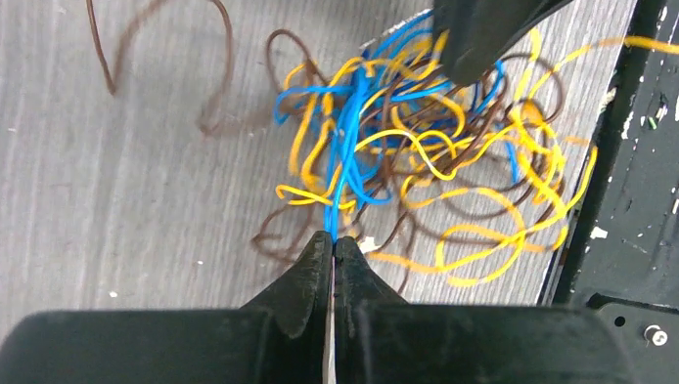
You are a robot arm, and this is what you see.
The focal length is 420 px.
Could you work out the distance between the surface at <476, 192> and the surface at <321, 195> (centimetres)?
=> 7.9 centimetres
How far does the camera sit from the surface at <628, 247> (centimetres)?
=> 22.7 centimetres
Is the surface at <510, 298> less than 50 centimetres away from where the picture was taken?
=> yes
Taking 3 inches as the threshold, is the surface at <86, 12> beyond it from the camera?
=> yes
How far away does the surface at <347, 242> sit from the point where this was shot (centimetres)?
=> 13.5 centimetres
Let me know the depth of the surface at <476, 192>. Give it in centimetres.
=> 21.6 centimetres
